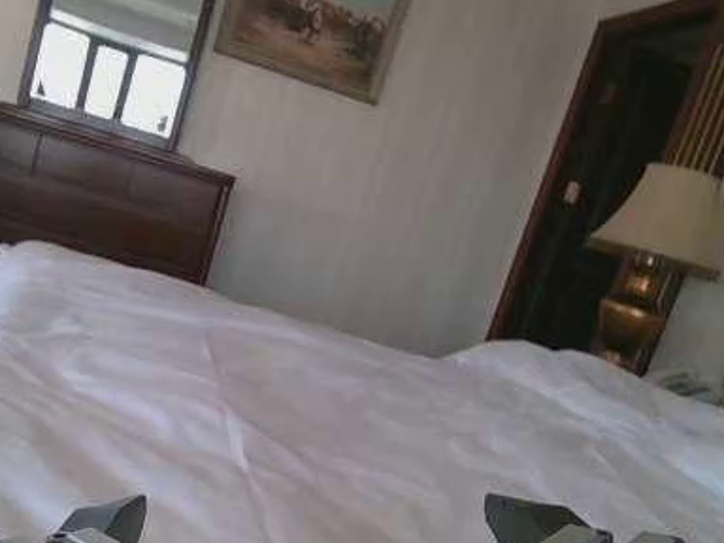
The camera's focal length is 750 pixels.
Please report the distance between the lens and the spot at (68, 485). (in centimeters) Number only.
51.1
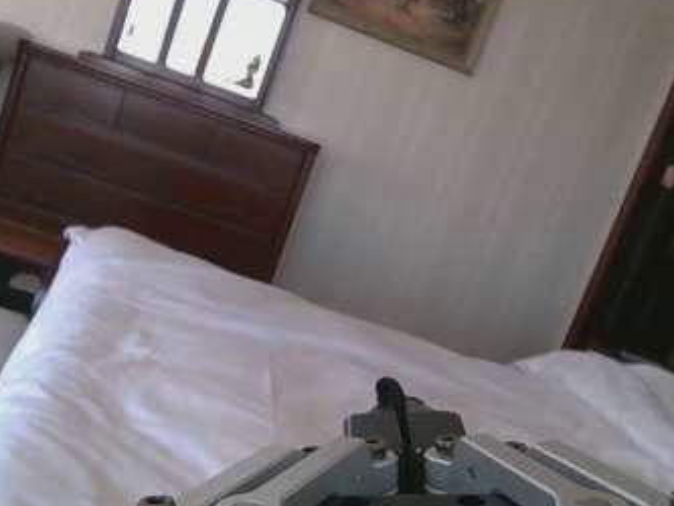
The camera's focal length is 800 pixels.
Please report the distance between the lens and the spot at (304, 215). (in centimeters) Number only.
367.2
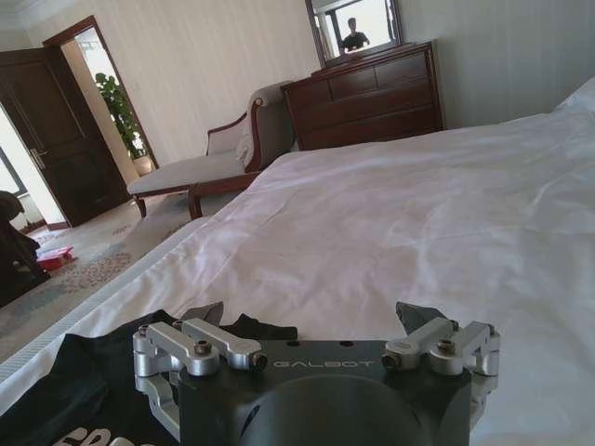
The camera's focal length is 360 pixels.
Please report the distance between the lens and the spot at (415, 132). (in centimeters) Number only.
267.6
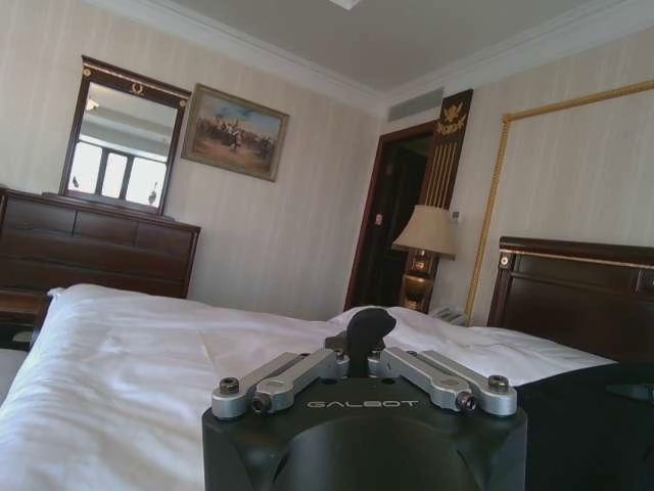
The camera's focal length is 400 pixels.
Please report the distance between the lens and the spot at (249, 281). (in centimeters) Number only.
354.8
